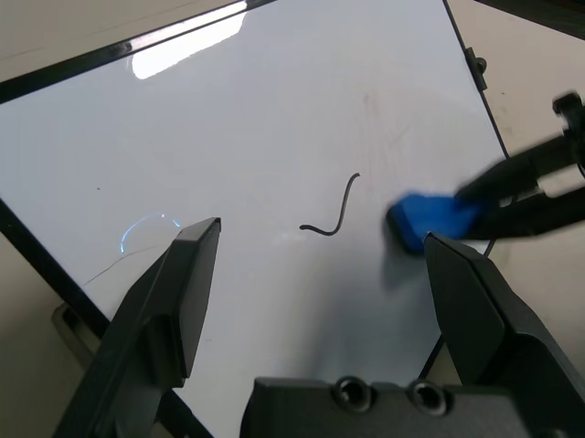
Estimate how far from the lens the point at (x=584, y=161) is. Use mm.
175 millimeters
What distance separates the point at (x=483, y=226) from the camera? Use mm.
200 millimeters
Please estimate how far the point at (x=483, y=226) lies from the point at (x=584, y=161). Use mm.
55 millimeters
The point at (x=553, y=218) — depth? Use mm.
173 millimeters
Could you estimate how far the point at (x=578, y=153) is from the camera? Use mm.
176 millimeters
